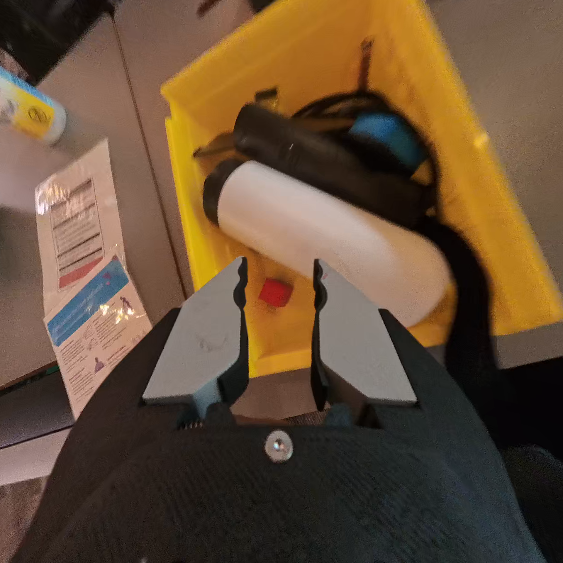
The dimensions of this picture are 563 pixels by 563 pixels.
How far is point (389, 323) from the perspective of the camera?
0.086m

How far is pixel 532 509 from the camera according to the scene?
198 millimetres

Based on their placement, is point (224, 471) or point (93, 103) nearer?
point (224, 471)

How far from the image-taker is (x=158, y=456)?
0.158ft

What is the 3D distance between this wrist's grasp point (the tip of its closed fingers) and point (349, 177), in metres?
0.098

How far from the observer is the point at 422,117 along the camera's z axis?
6.94 inches

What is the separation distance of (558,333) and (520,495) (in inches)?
5.59

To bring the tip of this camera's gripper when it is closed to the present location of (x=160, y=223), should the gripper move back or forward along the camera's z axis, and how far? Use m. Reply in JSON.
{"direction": "forward", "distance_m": 0.200}

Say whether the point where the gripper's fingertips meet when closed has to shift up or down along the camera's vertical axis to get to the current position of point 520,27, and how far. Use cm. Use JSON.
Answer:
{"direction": "up", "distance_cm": 22.1}

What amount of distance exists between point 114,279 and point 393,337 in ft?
1.388

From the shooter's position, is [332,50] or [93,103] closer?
[332,50]

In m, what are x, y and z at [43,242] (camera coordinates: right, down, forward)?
(-0.454, -0.074, 0.451)

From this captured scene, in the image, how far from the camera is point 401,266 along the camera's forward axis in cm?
16.6

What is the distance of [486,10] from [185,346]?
39.8 centimetres

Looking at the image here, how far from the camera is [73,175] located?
0.436 metres

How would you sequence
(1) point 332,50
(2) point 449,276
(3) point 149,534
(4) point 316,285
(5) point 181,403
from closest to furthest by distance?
(3) point 149,534, (5) point 181,403, (4) point 316,285, (2) point 449,276, (1) point 332,50

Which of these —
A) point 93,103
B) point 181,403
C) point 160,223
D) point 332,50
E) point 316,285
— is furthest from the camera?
point 93,103

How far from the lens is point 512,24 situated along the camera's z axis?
222 mm

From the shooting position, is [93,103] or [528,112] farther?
[93,103]

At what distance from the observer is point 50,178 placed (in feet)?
1.511

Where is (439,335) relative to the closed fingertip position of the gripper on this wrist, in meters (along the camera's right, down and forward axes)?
(0.117, 0.055, 0.022)

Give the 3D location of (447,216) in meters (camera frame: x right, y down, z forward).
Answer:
(0.127, -0.049, 0.180)

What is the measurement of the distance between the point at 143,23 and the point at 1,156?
0.447m

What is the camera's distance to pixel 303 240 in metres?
0.181

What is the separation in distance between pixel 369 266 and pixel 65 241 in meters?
0.524

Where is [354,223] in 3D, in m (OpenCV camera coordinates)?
(0.054, -0.043, 0.175)

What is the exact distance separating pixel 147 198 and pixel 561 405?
52.0 cm
